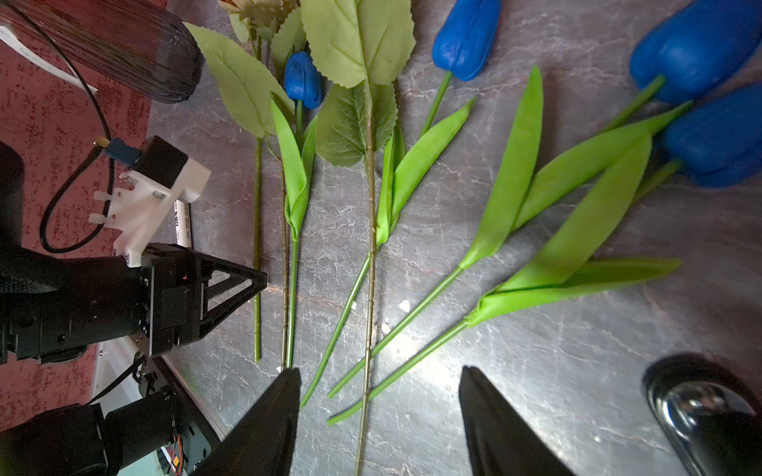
Input: The blue tulip seen at (303, 81) left of the gripper?
Output: Yep
Input: Does the stem seen at (448, 280) appear on the left or right relative to the tool tip?
Output: Right
Input: In the gripper's own coordinates, how far up or down is the blue tulip seen at (303, 81) from its approach axis?
Output: 93 millimetres up
Input: Along the tool's pointing axis, how far past the tip is the blue tulip seen at (303, 81)?
Output: Roughly 191 millimetres
Input: Moving forward 60 millimetres along where it's aimed, does the hand stay short of the stem seen at (448, 280)?
Output: Yep
